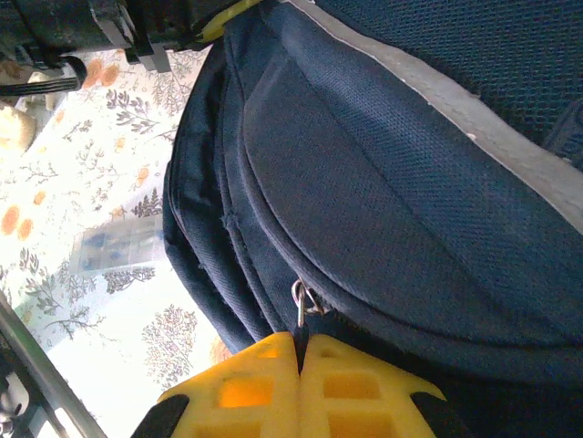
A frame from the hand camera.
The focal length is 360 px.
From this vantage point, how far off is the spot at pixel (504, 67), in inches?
Its depth is about 3.7 inches.
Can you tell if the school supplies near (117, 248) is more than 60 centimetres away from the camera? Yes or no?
no
